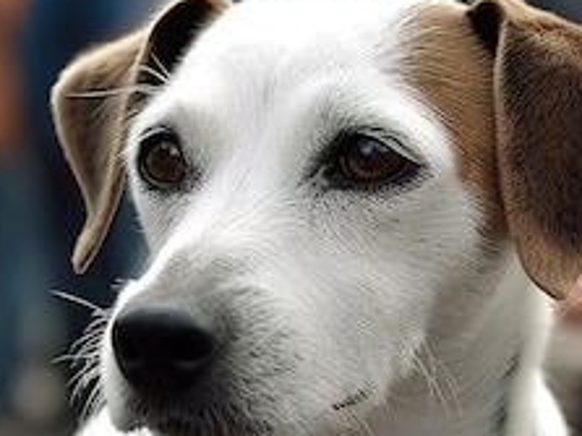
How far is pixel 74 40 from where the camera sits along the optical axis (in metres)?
8.74

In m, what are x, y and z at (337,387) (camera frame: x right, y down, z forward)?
(0.05, 0.19, 2.11)

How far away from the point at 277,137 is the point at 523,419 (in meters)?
0.47

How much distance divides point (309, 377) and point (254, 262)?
5.4 inches

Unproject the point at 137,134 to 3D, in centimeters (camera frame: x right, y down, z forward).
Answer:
(-19, -10, 234)

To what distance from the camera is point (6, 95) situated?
9.50m

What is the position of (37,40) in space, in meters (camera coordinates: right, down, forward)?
(-1.15, -0.81, 8.77)

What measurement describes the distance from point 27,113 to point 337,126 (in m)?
6.91

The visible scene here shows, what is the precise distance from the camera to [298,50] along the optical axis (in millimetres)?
2241

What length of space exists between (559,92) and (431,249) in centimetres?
23

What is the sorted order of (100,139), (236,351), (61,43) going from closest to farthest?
1. (236,351)
2. (100,139)
3. (61,43)

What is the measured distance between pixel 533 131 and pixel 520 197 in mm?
81

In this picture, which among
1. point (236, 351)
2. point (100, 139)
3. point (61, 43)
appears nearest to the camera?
point (236, 351)

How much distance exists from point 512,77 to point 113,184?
59cm

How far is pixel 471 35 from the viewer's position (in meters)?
2.33

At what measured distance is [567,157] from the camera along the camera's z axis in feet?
7.29

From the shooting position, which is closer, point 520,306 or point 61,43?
point 520,306

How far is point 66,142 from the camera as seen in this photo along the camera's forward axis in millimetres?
2656

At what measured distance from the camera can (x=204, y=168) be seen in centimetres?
227

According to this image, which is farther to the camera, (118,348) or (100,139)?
(100,139)

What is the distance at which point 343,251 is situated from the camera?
215 centimetres

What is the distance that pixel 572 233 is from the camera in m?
2.21
